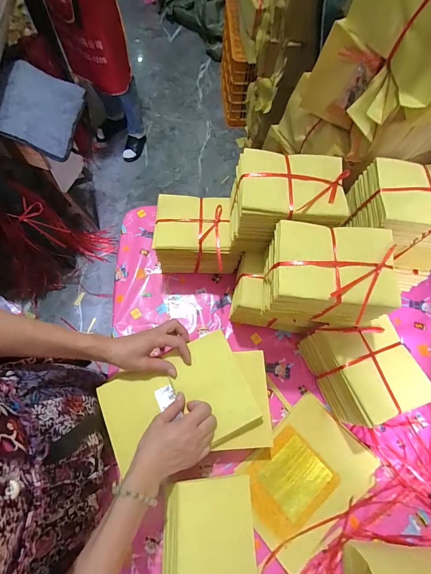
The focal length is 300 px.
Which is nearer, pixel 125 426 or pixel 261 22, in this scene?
pixel 125 426

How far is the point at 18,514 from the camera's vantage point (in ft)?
0.789

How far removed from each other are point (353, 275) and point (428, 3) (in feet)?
1.211

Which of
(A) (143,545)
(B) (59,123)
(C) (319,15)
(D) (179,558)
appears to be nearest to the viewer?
(D) (179,558)

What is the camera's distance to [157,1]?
203.3cm

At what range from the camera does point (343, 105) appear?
591 mm

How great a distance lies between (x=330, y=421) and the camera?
56.0 centimetres

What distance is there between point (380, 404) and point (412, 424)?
0.189 m

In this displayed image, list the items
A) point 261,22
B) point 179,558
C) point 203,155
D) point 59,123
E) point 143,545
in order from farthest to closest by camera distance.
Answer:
point 203,155 → point 261,22 → point 59,123 → point 143,545 → point 179,558

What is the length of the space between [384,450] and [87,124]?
1.946 m

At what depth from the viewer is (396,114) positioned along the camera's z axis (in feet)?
1.546

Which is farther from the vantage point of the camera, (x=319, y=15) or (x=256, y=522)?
(x=319, y=15)

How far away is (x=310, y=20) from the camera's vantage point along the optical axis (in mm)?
907

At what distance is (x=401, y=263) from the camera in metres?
0.525

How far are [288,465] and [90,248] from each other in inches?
51.84

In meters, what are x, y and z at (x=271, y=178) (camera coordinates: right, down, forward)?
(0.085, -0.166, 0.450)

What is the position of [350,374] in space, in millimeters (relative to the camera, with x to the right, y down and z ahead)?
(212, 138, 466)

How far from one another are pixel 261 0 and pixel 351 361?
144.8 cm

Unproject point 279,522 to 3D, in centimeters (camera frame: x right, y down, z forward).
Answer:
(10.7, 39.5, 49.7)

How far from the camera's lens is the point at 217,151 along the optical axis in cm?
167.2

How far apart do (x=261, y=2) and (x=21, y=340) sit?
151.9 centimetres

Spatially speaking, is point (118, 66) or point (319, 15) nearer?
point (319, 15)

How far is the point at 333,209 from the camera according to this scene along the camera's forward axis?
1.419ft
